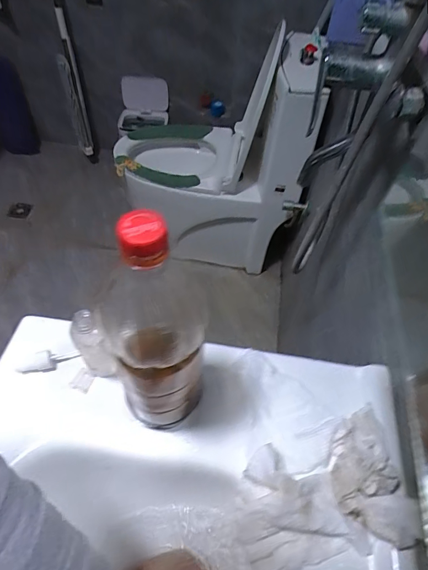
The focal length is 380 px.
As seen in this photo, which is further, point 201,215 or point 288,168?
point 201,215

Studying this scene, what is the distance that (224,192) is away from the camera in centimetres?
130.4

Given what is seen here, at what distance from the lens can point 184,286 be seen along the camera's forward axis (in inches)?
64.95

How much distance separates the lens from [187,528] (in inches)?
17.27

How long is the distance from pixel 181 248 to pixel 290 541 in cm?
125.5

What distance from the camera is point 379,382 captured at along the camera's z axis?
1.518 feet

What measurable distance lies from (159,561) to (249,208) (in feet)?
3.562

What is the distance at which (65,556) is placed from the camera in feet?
0.908

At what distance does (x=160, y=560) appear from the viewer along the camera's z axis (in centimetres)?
40.9

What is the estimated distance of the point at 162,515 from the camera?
0.441 metres

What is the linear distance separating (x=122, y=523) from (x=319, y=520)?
0.229m

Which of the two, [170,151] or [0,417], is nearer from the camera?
[0,417]

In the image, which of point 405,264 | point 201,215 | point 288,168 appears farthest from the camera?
point 405,264

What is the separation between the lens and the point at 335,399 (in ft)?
1.489

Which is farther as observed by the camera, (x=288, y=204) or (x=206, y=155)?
(x=206, y=155)

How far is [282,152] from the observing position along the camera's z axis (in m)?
1.170

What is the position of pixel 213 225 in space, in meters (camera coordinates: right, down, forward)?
(-0.001, -0.223, 1.414)

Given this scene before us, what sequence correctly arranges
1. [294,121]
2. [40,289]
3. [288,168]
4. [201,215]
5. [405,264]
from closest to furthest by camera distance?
[294,121]
[288,168]
[201,215]
[40,289]
[405,264]

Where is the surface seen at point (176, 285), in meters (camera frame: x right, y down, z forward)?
(-0.165, 0.004, 1.655)

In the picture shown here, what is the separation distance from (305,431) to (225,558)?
171mm

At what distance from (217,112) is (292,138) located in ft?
2.650

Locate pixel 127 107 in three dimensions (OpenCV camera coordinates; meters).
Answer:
(-0.427, -0.877, 1.873)

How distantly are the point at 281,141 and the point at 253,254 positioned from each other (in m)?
0.499
